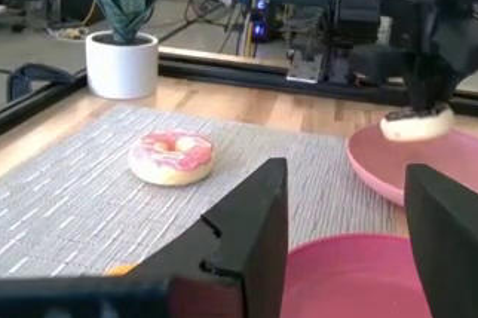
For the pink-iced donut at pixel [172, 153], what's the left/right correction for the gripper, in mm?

Maybe 152 mm to the left.

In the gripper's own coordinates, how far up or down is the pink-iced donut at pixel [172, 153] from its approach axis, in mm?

Go 166 mm down.

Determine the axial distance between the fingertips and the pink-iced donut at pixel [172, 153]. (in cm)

34.6 cm from the fingertips.

